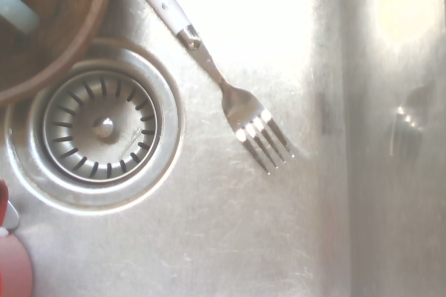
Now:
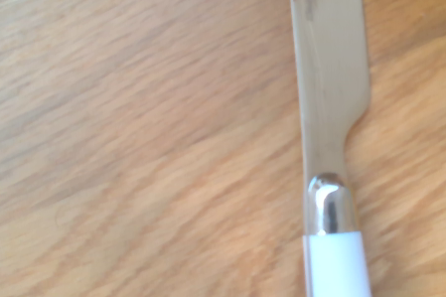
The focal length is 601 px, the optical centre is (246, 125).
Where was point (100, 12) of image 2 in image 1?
out of view
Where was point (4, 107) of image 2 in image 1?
out of view
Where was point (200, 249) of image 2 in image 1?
out of view
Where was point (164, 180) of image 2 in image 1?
out of view
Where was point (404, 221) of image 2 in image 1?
out of view
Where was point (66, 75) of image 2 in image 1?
out of view
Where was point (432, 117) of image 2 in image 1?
out of view
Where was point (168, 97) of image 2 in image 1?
out of view
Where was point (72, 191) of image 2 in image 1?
out of view
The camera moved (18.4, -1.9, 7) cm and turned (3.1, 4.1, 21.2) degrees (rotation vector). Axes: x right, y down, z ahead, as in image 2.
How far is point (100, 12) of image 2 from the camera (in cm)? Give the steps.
Same point in image 1: out of view, so can't triangulate
Estimated depth ~ 16.5 cm
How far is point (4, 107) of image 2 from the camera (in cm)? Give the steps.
Same point in image 1: out of view, so can't triangulate
Estimated depth ~ 16.1 cm
